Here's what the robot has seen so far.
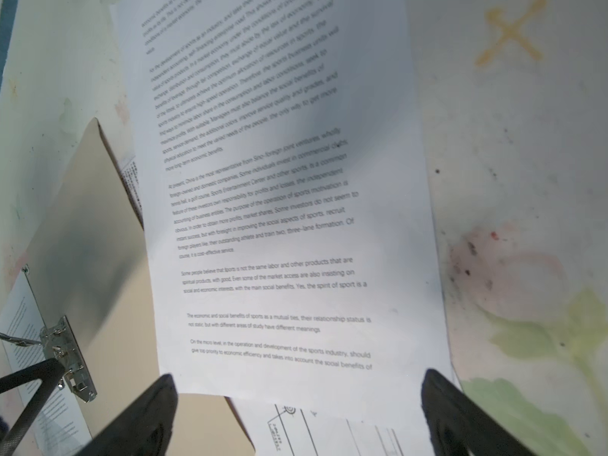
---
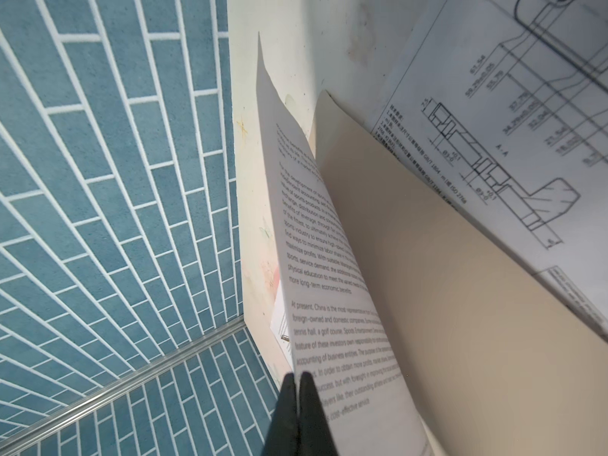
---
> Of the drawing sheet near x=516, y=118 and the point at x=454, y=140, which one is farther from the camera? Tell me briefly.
I'd go with the point at x=454, y=140.
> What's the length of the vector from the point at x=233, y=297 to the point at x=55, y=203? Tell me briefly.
Roughly 52.3 cm.
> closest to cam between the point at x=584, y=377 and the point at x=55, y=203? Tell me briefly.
The point at x=584, y=377 sits closer.
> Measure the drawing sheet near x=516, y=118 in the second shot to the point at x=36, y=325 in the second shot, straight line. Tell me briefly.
They're about 69.2 cm apart.
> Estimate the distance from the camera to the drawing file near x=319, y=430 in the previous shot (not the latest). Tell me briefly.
Close to 15.7 cm.
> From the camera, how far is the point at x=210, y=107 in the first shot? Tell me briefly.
Roughly 17.4 cm from the viewpoint.
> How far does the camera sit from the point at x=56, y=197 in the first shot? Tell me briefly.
It's 28.4 cm away.
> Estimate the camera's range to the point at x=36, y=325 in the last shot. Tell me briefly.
Approximately 43.8 cm.
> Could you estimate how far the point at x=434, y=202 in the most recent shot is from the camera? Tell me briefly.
About 15.6 cm.
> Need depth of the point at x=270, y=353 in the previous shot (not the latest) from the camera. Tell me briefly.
16.9 cm from the camera.
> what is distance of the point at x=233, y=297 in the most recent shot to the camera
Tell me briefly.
I'd estimate 78.9 cm.
